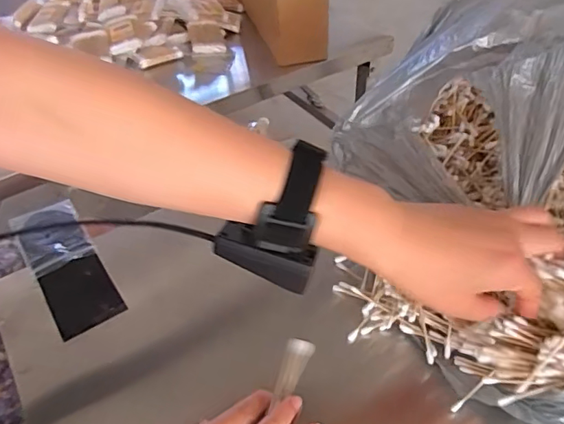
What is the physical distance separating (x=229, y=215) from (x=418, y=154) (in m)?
0.196

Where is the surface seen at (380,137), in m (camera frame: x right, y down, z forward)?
(0.088, -0.067, 0.457)

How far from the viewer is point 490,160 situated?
0.467 m

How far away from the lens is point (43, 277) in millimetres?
514

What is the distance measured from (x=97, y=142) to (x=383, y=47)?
2.460ft

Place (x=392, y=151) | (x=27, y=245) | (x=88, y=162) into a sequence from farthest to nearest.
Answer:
1. (x=27, y=245)
2. (x=392, y=151)
3. (x=88, y=162)

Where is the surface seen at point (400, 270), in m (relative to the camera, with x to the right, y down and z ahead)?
(0.072, 0.036, 0.312)

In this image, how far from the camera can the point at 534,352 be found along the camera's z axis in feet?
1.222

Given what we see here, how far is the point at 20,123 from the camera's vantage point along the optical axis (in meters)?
0.245

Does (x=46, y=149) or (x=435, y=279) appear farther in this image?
(x=435, y=279)

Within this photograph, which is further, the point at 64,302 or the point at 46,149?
the point at 64,302

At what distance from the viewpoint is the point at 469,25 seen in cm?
47.3

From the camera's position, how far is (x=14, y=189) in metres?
0.689

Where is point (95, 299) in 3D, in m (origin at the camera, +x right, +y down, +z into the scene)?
(-0.178, 0.083, 0.492)

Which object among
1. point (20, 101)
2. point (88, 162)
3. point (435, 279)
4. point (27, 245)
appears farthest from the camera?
point (27, 245)

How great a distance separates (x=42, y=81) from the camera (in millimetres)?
249

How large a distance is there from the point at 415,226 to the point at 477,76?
0.616ft

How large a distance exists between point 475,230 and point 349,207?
0.085 meters

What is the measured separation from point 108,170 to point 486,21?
368 millimetres

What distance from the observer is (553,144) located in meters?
0.399

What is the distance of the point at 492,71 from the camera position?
0.424 metres

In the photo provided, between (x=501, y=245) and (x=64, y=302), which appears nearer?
(x=501, y=245)

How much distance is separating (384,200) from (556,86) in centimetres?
19.8
